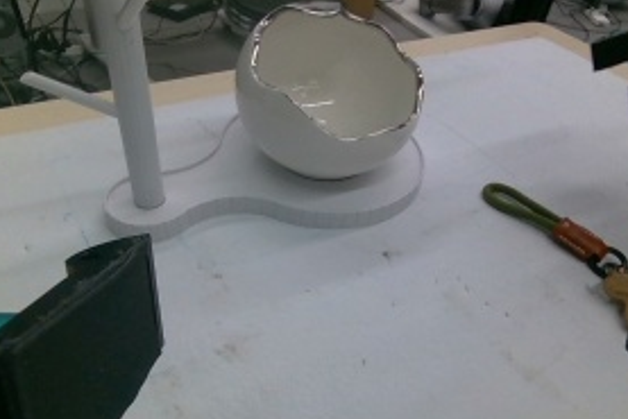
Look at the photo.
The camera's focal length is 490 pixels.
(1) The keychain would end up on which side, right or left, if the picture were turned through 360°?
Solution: right
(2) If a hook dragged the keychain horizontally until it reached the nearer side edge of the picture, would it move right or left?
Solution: right
